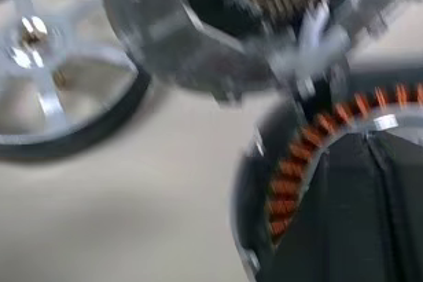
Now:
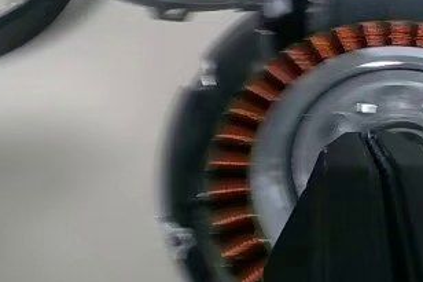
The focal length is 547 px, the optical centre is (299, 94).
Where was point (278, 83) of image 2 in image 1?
[311, 145]
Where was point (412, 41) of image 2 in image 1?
[413, 97]
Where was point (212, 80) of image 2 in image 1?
[261, 148]
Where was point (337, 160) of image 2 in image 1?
on the gripper
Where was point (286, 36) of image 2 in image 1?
[315, 108]
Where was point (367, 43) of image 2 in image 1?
[378, 103]
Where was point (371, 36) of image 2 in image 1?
[381, 97]
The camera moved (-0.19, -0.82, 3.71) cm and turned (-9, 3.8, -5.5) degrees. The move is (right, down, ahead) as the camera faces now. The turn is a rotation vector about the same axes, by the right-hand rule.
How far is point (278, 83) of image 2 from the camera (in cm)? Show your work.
In image 1: (311, 145)
Lens distortion: small
Corrected for the turn = (311, 145) rotated by (9, -3.8, 5.5) degrees = (274, 58)
Parallax in y = 58 − 83 = -25 px
Pixels from centre = 58 − 94 = -36 px
Depth = (focal length × move down − pixels from centre × move ahead) / parallax = (547 × (-0.82) − (-36) × 3.71) / (-25) = (-448.54 − (-133.56)) / (-25) = -314.98 / (-25) = 12.6 cm
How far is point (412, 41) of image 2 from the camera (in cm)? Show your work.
In image 1: (413, 97)
Lens distortion: small
Corrected for the turn = (413, 97) rotated by (9, -3.8, 5.5) degrees = (380, 20)
Parallax in x = 380 − 412 = -32 px
Pixels from centre = 380 − 299 = 81 px
Depth = (focal length × move right − pixels from centre × move ahead) / parallax = (547 × (-0.19) − 81 × 3.71) / (-32) = (-103.93 − 300.51) / (-32) = -404.44 / (-32) = 12.6 cm
